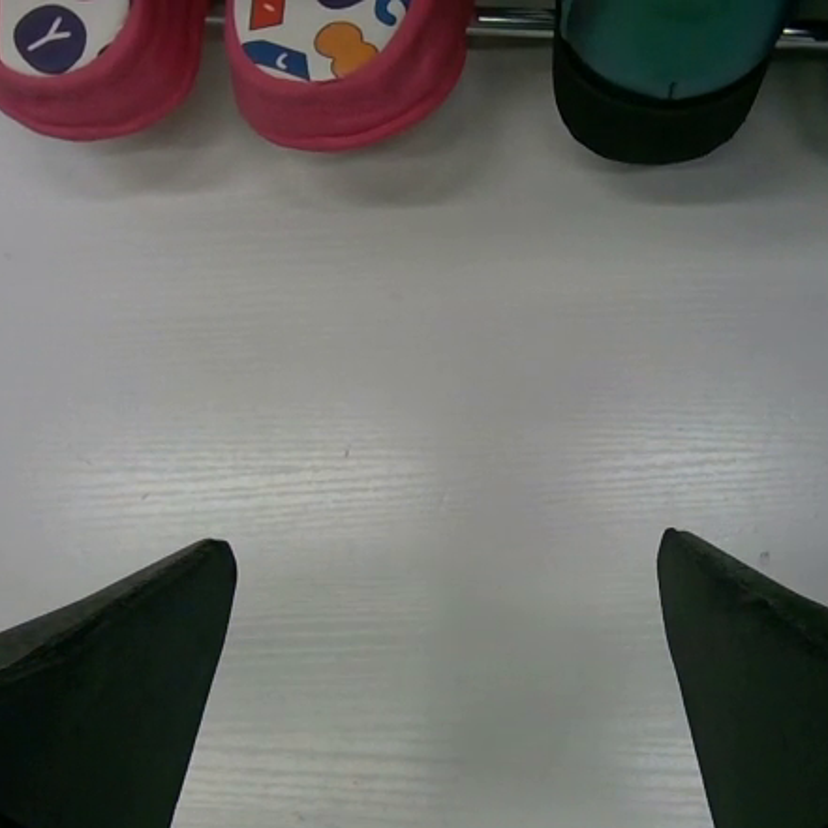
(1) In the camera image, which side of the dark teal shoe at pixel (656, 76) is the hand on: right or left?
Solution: Left
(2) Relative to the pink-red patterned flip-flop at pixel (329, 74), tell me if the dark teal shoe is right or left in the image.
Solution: Right
